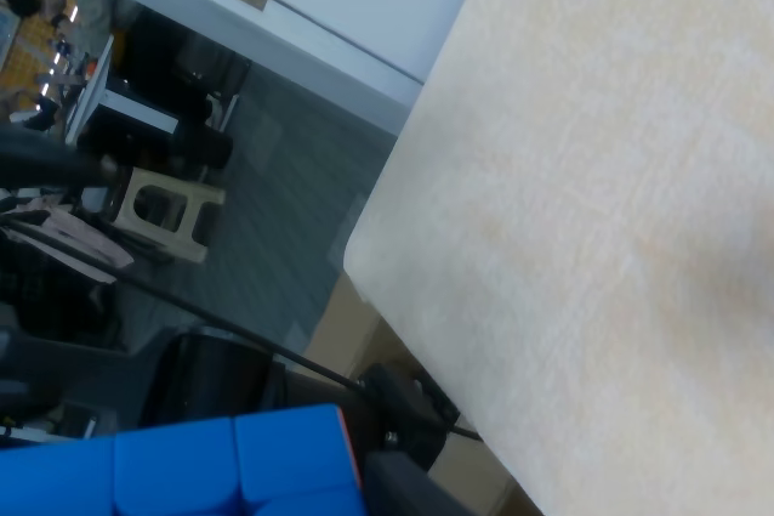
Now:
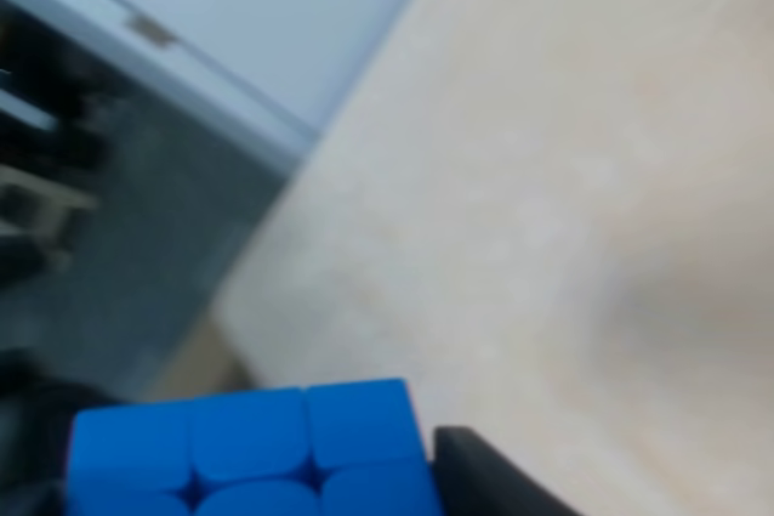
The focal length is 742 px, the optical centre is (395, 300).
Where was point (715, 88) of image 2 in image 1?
out of view
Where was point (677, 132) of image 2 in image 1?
out of view
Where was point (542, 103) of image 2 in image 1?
out of view
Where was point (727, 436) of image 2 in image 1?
out of view
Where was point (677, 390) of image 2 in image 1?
out of view
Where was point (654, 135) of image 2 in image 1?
out of view
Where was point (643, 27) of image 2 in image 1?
out of view
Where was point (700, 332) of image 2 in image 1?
out of view
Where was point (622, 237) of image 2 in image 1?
out of view
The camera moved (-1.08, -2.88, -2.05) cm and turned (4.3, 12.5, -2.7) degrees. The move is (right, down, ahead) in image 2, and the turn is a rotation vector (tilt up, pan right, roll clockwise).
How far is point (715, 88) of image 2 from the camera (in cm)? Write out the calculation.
Same point in image 1: out of view, so can't triangulate
Depth by eye ≈ 36.3 cm
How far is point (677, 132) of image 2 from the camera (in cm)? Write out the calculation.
Same point in image 1: out of view, so can't triangulate
Depth by eye ≈ 37.3 cm
